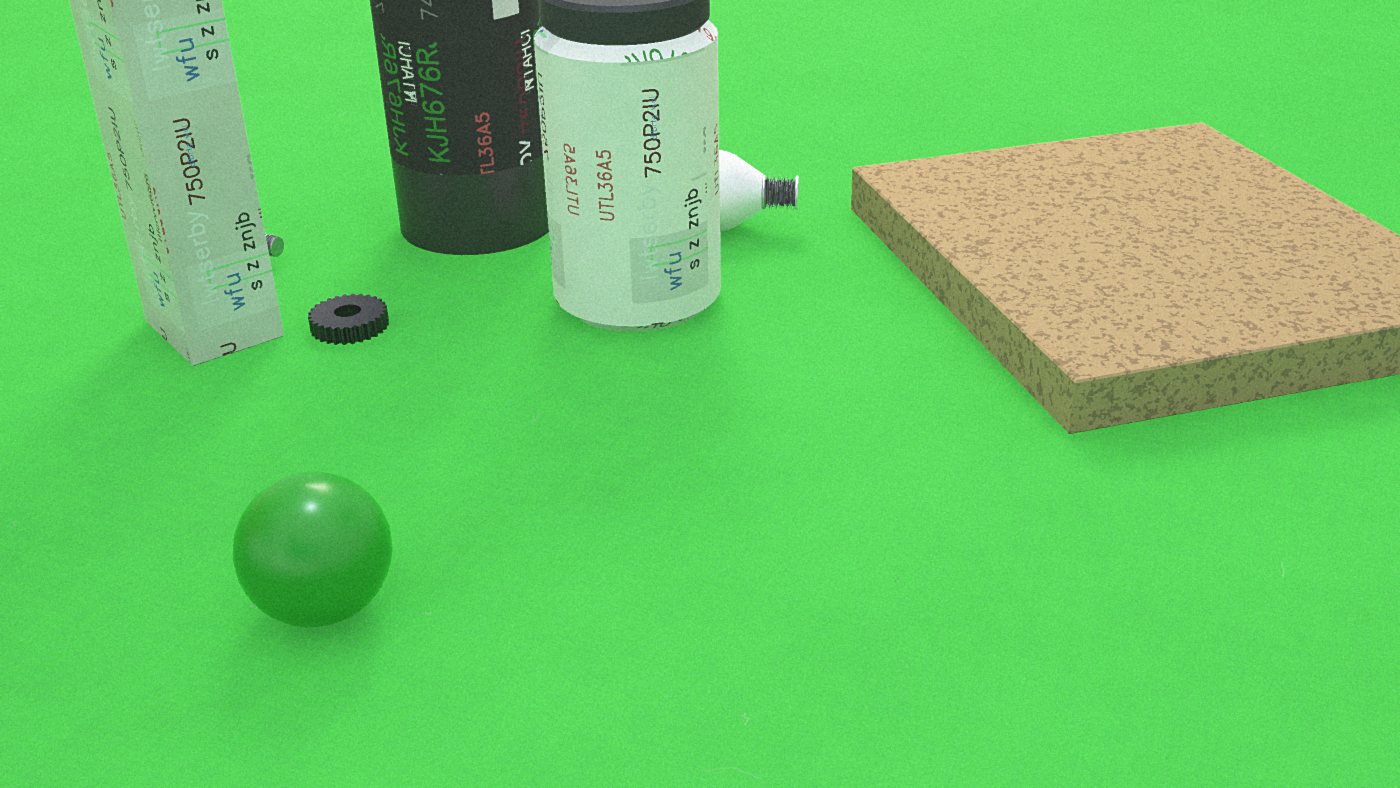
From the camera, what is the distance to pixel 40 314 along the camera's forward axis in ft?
2.079

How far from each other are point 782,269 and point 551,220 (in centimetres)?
11.6

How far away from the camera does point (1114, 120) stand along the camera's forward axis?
0.819m

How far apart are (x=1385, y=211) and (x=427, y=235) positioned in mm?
462

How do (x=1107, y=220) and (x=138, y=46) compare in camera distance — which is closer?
(x=138, y=46)

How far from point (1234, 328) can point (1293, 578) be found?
12.8 cm

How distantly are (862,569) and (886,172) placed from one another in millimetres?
285

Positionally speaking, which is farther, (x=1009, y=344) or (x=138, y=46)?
(x=1009, y=344)

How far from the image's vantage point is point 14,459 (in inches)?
20.94

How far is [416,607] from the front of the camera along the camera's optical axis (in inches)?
17.83

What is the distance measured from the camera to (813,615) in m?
0.446

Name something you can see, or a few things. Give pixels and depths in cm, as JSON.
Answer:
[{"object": "box", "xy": [1144, 270], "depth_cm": 59.8}, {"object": "ball", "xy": [312, 549], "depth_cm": 41.8}]

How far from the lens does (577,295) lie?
60.3 cm

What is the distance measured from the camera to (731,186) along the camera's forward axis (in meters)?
0.672

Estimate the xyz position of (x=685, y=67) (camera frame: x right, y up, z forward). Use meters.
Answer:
(-0.006, 0.125, 0.554)

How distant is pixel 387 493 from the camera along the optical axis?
50.8 centimetres

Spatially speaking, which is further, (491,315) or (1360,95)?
(1360,95)

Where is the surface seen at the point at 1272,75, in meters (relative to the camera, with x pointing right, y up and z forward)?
(0.349, 0.194, 0.881)
